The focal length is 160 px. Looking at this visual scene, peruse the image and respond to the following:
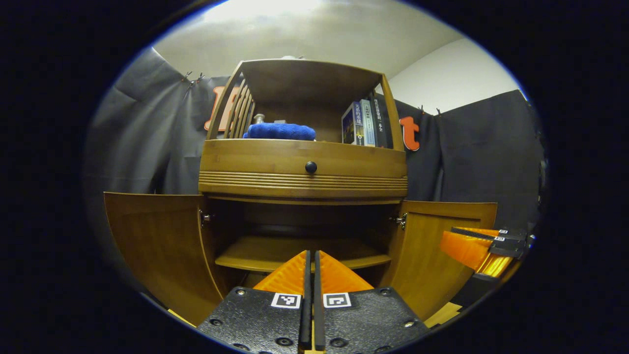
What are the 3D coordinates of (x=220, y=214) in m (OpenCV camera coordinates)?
(-0.287, 0.120, 0.410)

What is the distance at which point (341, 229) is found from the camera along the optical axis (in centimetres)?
64.1

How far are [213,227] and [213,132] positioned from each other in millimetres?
295

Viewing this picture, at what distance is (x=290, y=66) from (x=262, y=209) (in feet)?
2.17

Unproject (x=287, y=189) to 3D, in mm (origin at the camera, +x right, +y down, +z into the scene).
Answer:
(-56, 24, 327)

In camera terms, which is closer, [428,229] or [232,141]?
[428,229]

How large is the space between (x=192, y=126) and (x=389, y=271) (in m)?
1.11

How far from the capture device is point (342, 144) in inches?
14.11

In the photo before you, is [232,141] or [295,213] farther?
[295,213]

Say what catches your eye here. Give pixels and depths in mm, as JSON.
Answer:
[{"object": "blue cloth", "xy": [280, 131], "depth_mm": 366}, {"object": "inner shelf", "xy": [274, 253], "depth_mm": 431}, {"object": "wooden shoe cabinet", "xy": [302, 170], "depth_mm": 337}]

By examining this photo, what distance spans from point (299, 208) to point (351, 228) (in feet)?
0.81

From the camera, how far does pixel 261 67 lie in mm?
438

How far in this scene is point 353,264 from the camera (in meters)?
0.36

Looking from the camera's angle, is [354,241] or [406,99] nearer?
[354,241]

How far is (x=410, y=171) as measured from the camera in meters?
0.81

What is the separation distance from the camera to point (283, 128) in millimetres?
372

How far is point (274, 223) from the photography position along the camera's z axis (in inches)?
24.53

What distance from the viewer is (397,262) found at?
333mm
